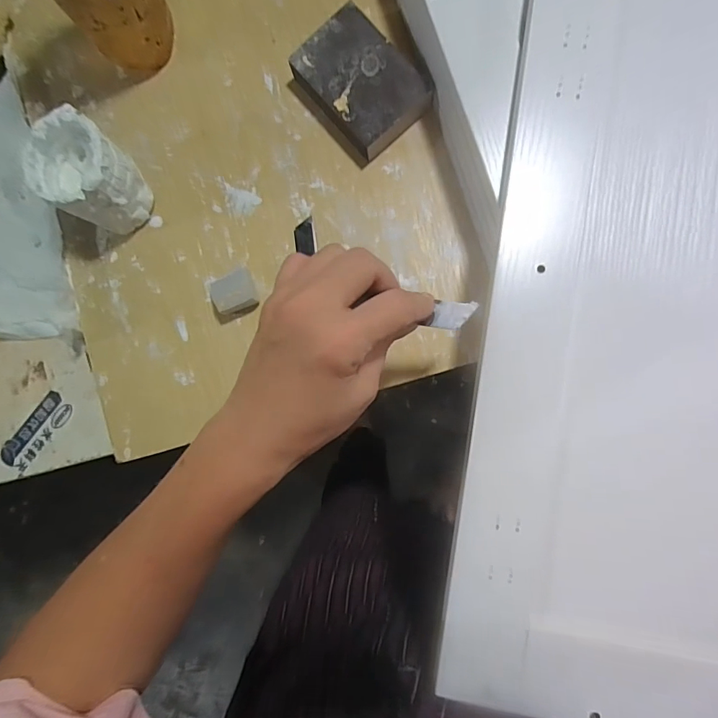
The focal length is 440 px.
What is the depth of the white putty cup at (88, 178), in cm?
34.1
